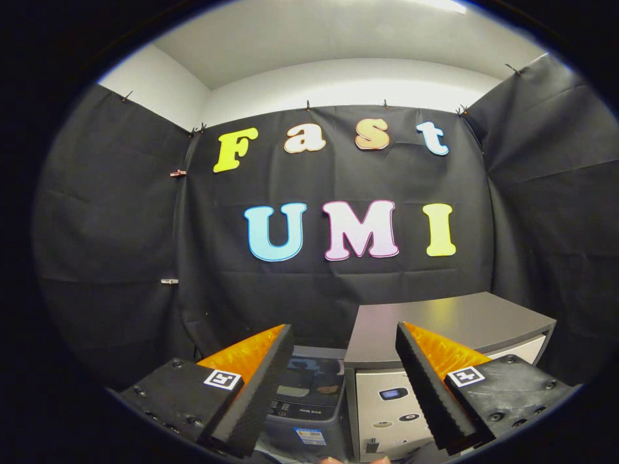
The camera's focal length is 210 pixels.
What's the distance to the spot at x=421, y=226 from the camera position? Roughly 94.4 cm
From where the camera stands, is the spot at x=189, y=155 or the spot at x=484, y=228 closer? The spot at x=484, y=228
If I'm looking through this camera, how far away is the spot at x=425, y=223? Roughly 94.2 cm
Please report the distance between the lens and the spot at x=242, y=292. Roughly 100.4 cm
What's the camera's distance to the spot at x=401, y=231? Roughly 95.8 cm
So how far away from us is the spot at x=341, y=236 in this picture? Roughly 99.3 cm
